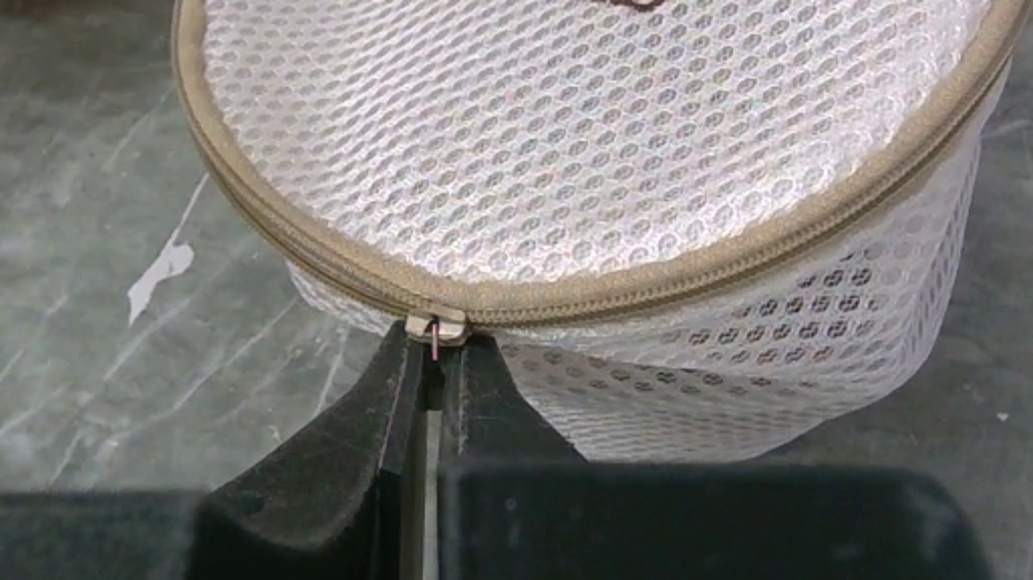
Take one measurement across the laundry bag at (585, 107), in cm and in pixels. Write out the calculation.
Real size ≈ 13.7 cm
Edges: (186, 107), (991, 107)
Size in pixels = 991 - 186 = 805 px
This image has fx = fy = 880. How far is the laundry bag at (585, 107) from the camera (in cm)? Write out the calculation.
Depth = focal length * real size / size in pixels = 880 * 13.7 / 805 = 15.0 cm
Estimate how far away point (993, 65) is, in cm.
13.1
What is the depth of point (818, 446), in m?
0.248
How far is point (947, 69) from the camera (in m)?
0.131
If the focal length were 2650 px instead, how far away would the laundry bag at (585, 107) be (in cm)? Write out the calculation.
Depth = focal length * real size / size in pixels = 2650 * 13.7 / 805 = 45.1 cm
